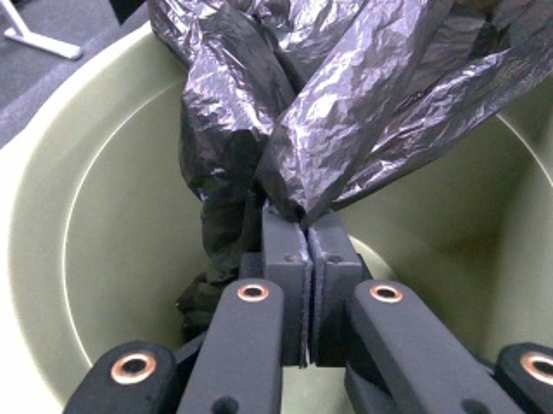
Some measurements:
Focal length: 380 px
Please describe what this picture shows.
A dark gripper is holding a shiny, crumpled plastic bag over a round, pale green container that stands on a grey floor.
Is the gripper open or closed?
Closed, gripping the plastic.
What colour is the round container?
The round container is pale green.
Which one is closer up, the bin located at <95, 214> or pixel <42, 125>? Tell me briefly.
Pixel <42, 125> is nearer.
